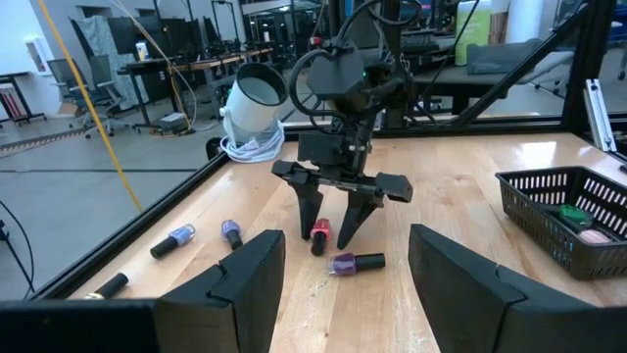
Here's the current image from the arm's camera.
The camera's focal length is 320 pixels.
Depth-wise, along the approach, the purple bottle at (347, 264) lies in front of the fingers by 0.19 meters.
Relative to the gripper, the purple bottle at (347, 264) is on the right.
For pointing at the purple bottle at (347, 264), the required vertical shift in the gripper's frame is down.
